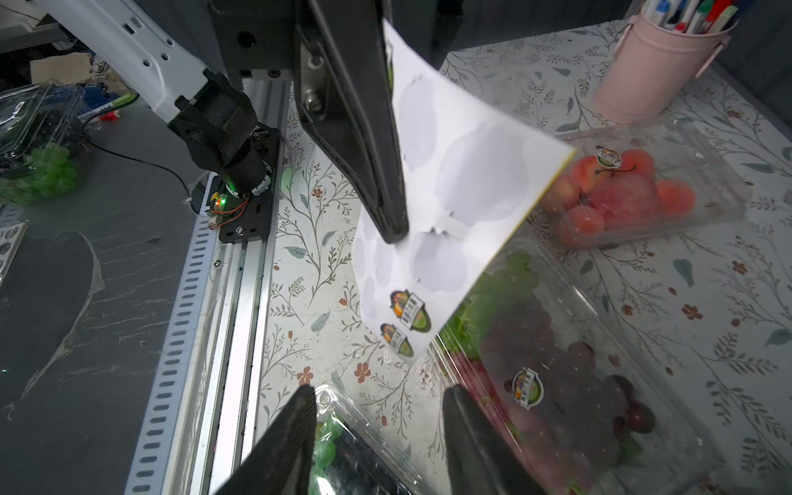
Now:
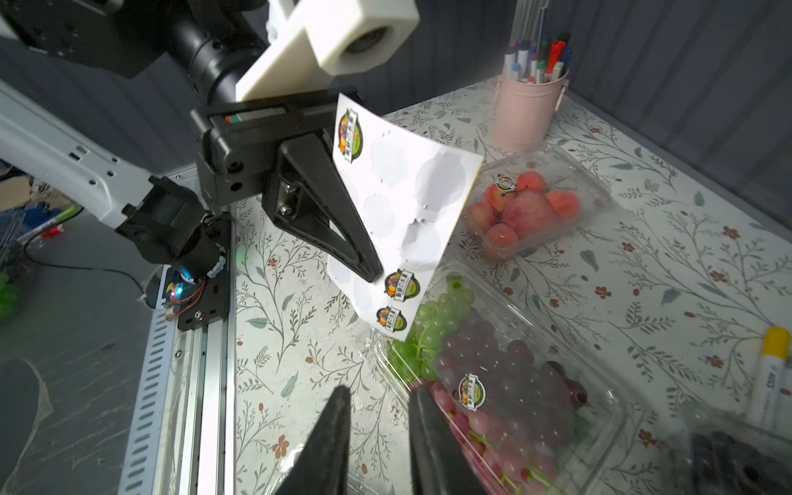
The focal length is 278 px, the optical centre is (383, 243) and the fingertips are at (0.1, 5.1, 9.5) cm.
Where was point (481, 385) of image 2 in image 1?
[540, 383]
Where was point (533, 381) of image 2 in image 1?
[590, 390]
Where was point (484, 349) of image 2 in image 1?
[539, 341]
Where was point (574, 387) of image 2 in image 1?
[640, 410]
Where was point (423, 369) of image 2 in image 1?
[465, 344]
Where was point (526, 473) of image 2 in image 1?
[561, 481]
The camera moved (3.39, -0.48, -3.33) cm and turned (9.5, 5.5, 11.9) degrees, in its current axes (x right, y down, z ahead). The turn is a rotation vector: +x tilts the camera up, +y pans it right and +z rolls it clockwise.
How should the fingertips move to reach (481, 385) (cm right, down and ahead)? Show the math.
Match in image 1: (540, 383)
Lens distortion: small
With the camera's turn undone = (540, 383) rotated by (-9.5, -5.5, -11.9) degrees = (550, 401)
Shift in x = 550 - 481 = 69 px
Pixels from centre = 550 - 383 = 167 px
Depth = (focal length * move right - pixels from centre * move ahead) / shift = (278 * 3.39 - 167 * (-3.33)) / 69 = (942.42 - (-556.11)) / 69 = 1498.53 / 69 = 21.7 cm
Right of the camera: about 7.6 cm
Down from the camera: about 10.4 cm
From the fingertips = (right, down, depth) - fingertips = (7.6, 10.4, 21.7) - (0.1, 5.1, 9.5) = (7.5, 5.3, 12.2) cm
Between the fingers? no
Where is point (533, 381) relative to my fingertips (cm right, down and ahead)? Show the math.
Match in image 1: (590, 390)
Lens distortion: small
With the camera's turn undone = (590, 390) rotated by (-9.5, -5.5, -11.9) degrees = (598, 395)
Shift in x = 598 - 533 = 65 px
Pixels from centre = 598 - 383 = 215 px
Depth = (focal length * move right - pixels from centre * move ahead) / shift = (278 * 3.39 - 215 * (-3.33)) / 65 = (942.42 - (-715.95)) / 65 = 1658.37 / 65 = 25.5 cm
Right of the camera: about 13.8 cm
Down from the camera: about 11.9 cm
From the fingertips = (right, down, depth) - fingertips = (13.8, 11.9, 25.5) - (0.1, 5.1, 9.5) = (13.7, 6.8, 16.0) cm
Between the fingers? no
